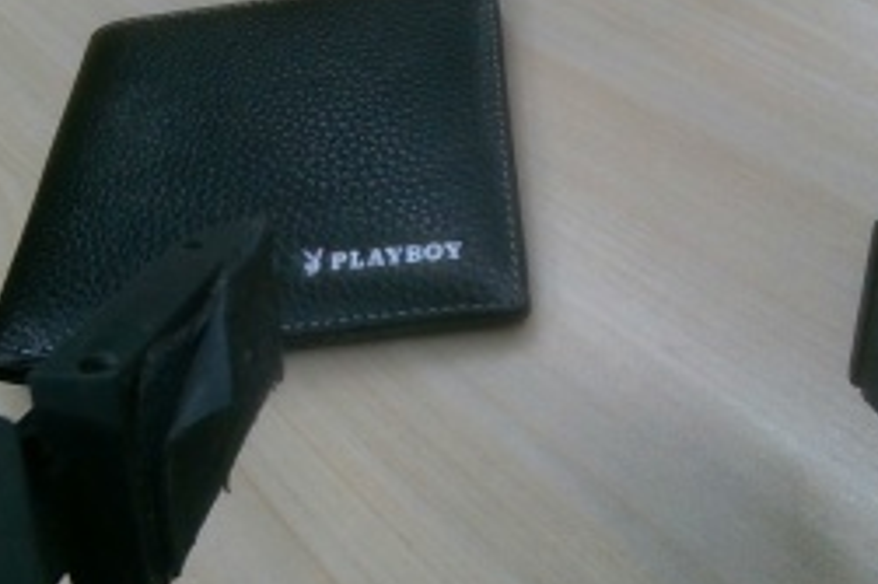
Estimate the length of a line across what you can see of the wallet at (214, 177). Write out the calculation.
Physical size ≈ 11.1 cm
Edge pixels: (35, 198), (507, 143)
Size in the image = √((507 - 35)² + (198 - 143)²) = 475 px
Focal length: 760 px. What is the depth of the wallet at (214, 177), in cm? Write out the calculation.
Distance = focal length × physical size / size in the image = 760 × 11.1 / 475 = 17.8 cm
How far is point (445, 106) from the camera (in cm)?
17.2
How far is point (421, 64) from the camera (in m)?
0.180
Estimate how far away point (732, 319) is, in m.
0.148
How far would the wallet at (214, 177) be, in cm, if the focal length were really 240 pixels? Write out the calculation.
Distance = focal length × physical size / size in the image = 240 × 11.1 / 475 = 5.6 cm
